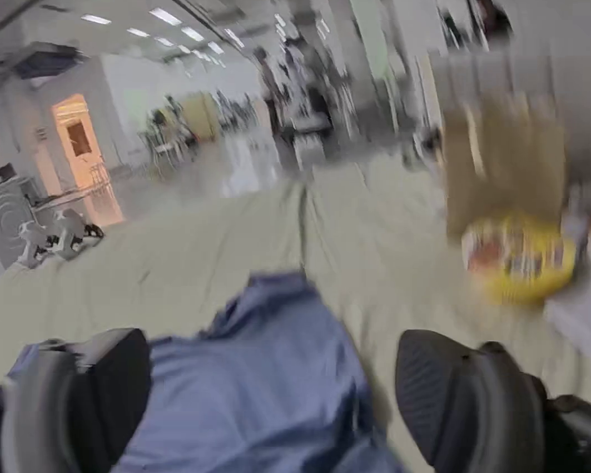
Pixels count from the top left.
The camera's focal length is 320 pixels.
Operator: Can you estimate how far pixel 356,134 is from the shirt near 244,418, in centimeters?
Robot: About 425.6 centimeters apart.
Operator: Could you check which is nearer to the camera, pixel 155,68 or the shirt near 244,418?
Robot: The shirt near 244,418, I think.
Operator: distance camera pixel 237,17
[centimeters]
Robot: It's about 623.5 centimeters away.
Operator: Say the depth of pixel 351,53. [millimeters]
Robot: It's about 5280 millimeters away.
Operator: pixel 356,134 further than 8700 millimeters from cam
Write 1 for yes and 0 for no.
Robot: 0
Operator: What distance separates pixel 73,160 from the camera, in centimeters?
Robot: Maybe 624.4 centimeters.
